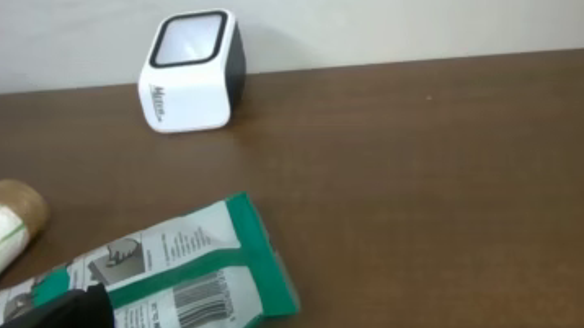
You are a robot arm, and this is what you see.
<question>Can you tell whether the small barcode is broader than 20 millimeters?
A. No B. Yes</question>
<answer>B. Yes</answer>
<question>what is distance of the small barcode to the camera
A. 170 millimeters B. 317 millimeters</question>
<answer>B. 317 millimeters</answer>
